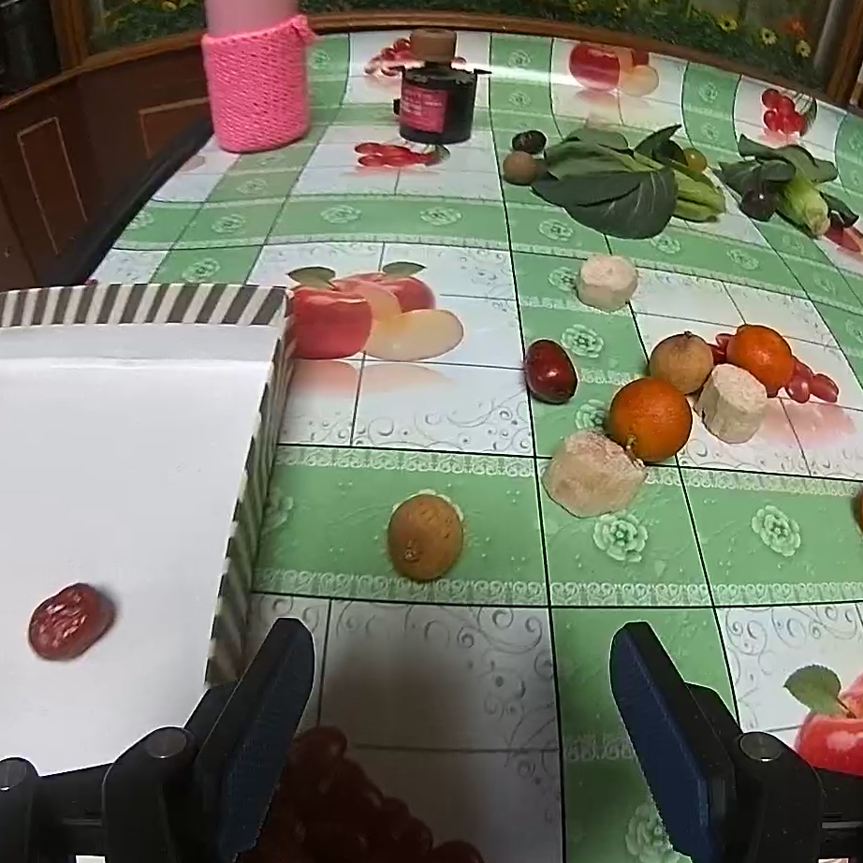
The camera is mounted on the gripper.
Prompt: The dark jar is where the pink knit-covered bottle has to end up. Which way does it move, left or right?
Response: right

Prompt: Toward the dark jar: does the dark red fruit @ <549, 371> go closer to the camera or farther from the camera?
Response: farther

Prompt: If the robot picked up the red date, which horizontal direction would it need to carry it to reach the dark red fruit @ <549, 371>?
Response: right

